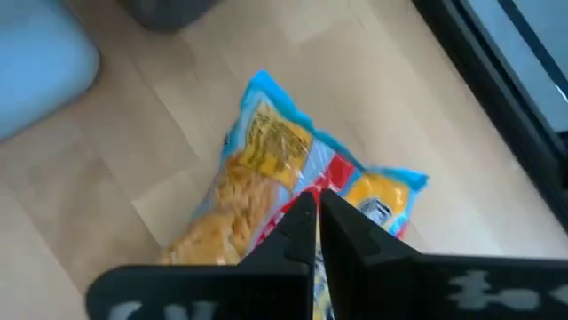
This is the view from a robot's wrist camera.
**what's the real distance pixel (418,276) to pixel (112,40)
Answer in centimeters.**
20.5 centimeters

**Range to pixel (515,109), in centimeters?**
20.9 centimeters

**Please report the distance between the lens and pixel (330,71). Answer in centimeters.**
19.9 centimeters

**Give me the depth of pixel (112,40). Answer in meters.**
0.175 meters

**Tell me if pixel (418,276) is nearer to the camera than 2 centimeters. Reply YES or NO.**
NO

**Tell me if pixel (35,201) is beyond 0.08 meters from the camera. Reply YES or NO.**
YES

